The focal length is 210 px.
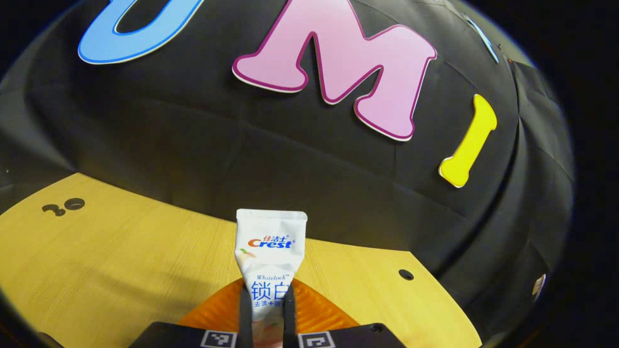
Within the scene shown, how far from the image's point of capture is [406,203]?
46.8 cm

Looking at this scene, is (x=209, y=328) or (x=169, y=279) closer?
(x=209, y=328)

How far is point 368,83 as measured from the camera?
318 millimetres

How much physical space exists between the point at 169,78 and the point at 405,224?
2.154 ft

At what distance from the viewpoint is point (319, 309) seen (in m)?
0.089

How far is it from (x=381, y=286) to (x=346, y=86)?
1.526 ft

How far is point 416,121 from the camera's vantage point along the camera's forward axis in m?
0.369

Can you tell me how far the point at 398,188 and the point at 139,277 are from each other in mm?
531

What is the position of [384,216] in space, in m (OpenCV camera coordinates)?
(0.192, 0.113, 0.476)

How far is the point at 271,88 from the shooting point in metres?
0.294

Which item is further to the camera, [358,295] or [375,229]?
[375,229]

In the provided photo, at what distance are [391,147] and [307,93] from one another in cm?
20.2

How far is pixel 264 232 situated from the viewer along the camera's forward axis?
0.406ft

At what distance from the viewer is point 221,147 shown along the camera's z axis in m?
0.326

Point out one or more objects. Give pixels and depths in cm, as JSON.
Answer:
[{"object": "toothpaste", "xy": [268, 255], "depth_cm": 11.7}]

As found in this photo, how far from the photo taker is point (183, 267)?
23.6cm

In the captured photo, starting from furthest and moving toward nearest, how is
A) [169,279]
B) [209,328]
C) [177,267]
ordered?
[177,267]
[169,279]
[209,328]

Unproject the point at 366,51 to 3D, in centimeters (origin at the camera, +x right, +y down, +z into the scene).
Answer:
(11.3, -24.6, 28.8)
